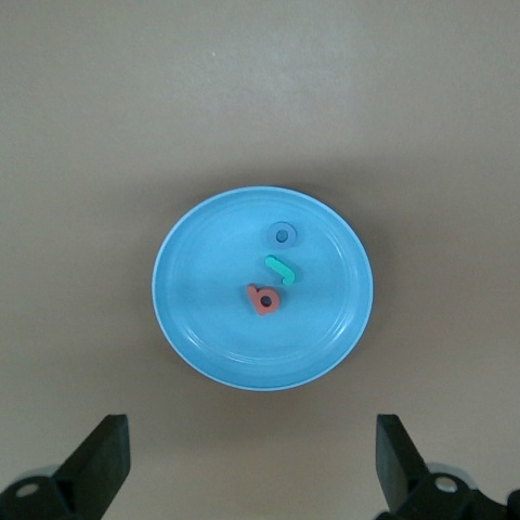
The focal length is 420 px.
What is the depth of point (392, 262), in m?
0.395
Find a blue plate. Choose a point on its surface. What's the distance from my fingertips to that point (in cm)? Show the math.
Where the fingertips would meet: pixel (254, 423), depth: about 16.4 cm
Blue plate: pixel (213, 255), depth: about 38.4 cm
Forward = object depth - fingertip depth = 38.4 - 16.4 = 22.0 cm
Right of the fingertips: about -5.1 cm
Down from the fingertips: about -7.1 cm
Total distance = sqrt(forward^2 + right^2 + down^2) = sqrt(22.0^2 + (-5.1)^2 + (-7.1)^2) = 23.7 cm
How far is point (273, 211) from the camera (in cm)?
37.1
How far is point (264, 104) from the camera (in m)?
0.349
